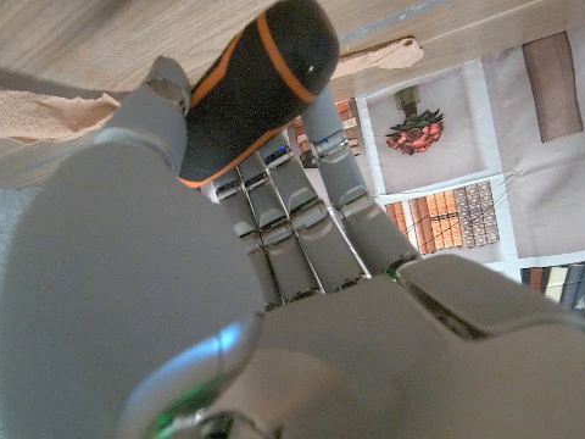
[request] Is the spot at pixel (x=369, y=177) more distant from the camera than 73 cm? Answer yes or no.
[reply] No.
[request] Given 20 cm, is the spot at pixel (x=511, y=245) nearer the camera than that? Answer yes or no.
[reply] No.
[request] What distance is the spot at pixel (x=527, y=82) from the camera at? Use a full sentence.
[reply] The spot at pixel (x=527, y=82) is at a depth of 48.6 cm.
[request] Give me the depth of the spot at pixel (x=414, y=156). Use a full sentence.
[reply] The spot at pixel (x=414, y=156) appears at a camera distance of 54.9 cm.
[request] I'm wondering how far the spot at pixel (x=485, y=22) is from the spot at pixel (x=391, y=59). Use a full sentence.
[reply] The actual distance between the spot at pixel (x=391, y=59) and the spot at pixel (x=485, y=22) is close to 10.4 cm.
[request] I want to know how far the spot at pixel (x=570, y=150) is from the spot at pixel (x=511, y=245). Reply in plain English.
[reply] Straight-line distance, the spot at pixel (x=570, y=150) to the spot at pixel (x=511, y=245): 15.8 cm.
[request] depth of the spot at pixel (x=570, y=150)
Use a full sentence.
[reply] The camera is separated from the spot at pixel (x=570, y=150) by 48.2 cm.
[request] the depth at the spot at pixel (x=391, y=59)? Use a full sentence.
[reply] The distance between the lens and the spot at pixel (x=391, y=59) is 38.7 cm.
